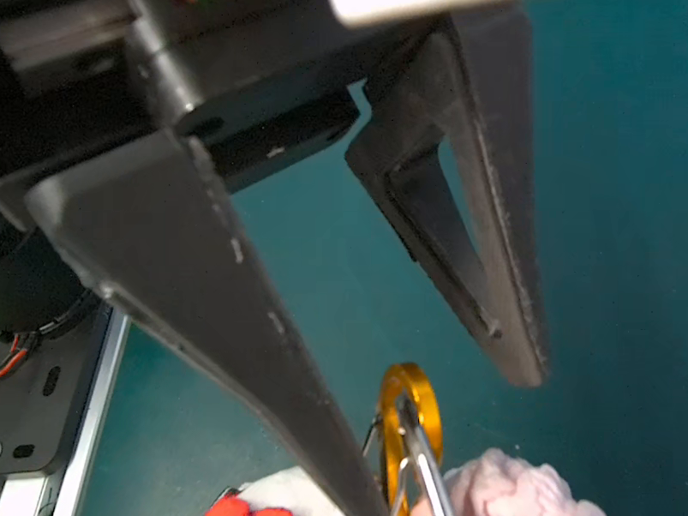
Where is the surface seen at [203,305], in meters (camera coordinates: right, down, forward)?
(-0.022, 0.007, 0.100)

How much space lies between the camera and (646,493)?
248 mm

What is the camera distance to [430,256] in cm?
14.4

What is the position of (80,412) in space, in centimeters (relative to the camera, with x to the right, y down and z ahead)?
(-13.9, 8.0, 34.4)

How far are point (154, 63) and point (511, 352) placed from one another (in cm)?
9.1

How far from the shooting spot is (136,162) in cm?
9.5

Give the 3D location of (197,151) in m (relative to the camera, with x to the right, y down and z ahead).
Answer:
(-0.022, -0.016, 0.100)

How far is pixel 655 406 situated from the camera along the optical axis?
0.269 metres

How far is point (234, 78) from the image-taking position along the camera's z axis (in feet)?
0.321

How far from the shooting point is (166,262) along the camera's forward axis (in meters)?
0.097

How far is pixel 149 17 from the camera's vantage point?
9.4cm

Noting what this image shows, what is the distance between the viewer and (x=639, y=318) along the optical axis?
29.8 cm

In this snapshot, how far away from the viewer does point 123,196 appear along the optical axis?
9.4 centimetres

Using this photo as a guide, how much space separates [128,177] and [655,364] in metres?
0.280
